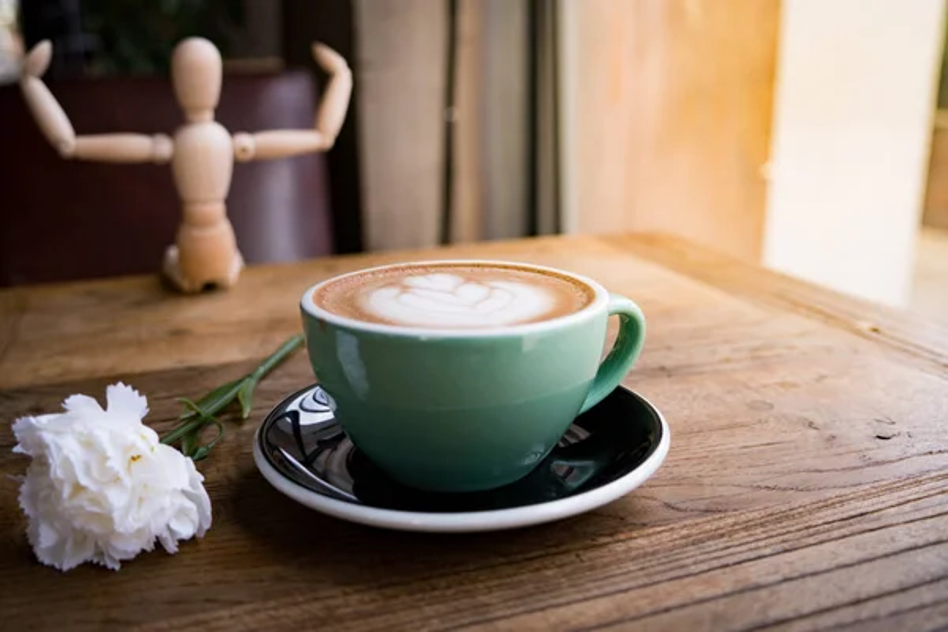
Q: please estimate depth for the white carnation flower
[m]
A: 0.461
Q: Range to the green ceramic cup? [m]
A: 0.464
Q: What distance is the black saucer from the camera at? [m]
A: 0.500
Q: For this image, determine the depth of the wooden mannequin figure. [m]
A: 0.815
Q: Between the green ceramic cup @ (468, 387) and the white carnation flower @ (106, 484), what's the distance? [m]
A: 0.125
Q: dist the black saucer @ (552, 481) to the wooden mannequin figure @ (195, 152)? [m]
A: 0.401
